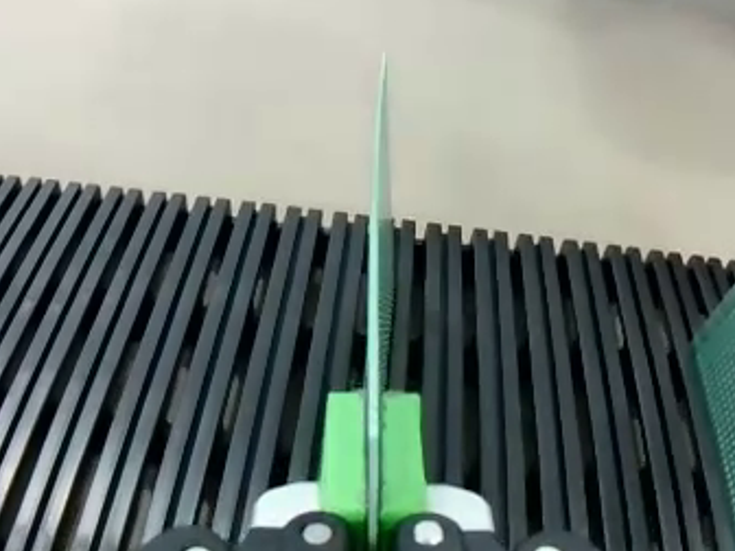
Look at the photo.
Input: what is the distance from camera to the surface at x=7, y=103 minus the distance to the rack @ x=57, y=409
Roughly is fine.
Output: 130 mm.
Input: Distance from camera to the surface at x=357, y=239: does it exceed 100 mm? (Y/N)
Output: Y.
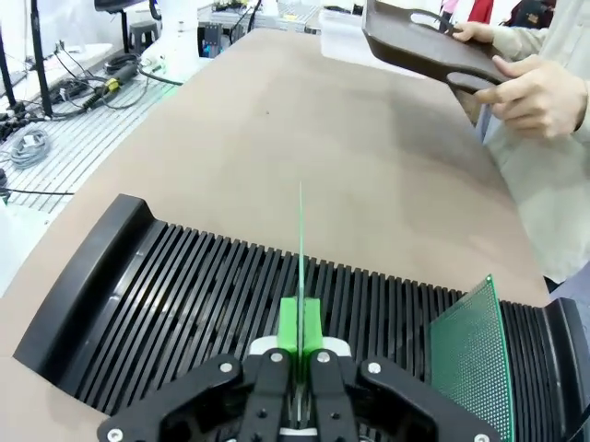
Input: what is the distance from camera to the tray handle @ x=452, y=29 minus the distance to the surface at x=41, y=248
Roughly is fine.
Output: 269 mm.
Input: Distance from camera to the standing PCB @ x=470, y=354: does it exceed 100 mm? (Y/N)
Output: Y.
